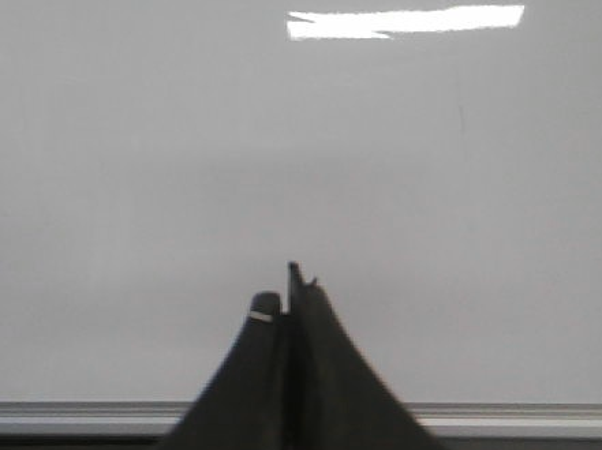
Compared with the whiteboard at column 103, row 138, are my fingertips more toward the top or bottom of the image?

The fingertips are closer to the bottom edge than the whiteboard at column 103, row 138.

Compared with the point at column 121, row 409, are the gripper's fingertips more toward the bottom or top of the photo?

The gripper's fingertips are closer to the top edge than the point at column 121, row 409.

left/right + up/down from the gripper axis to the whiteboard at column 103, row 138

It's 10.0 centimetres to the left and 4.6 centimetres down.

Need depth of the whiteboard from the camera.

36.2 centimetres.

